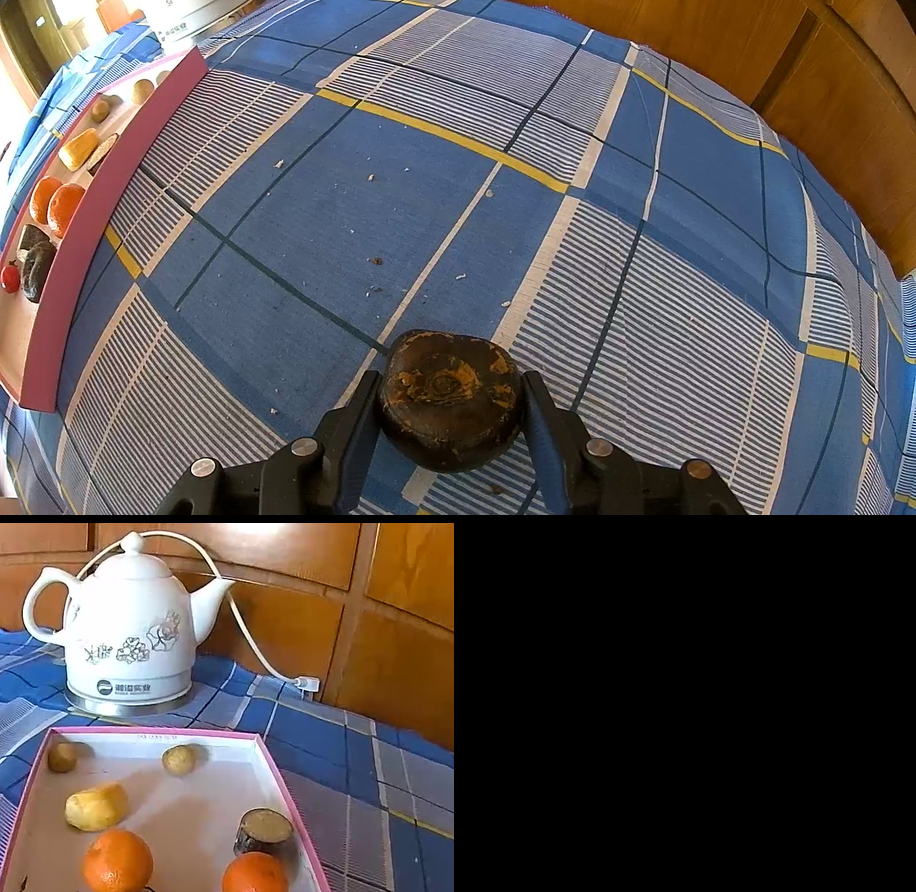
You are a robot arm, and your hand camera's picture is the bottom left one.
10 cm: is the pink-rimmed tray at (310, 849) farther than that from the camera?
1. No 2. Yes

2

Is the point at (28, 820) in excess of 30 cm from the lens?
1. No 2. Yes

1

Range to the point at (268, 634)?
1. 59 cm 2. 14 cm 3. 122 cm 4. 28 cm

1

Depth reading at the point at (183, 694)?
1. 49 cm 2. 23 cm

1

I wonder if the point at (312, 752) is further away from the camera than the point at (319, 843).
1. Yes 2. No

1

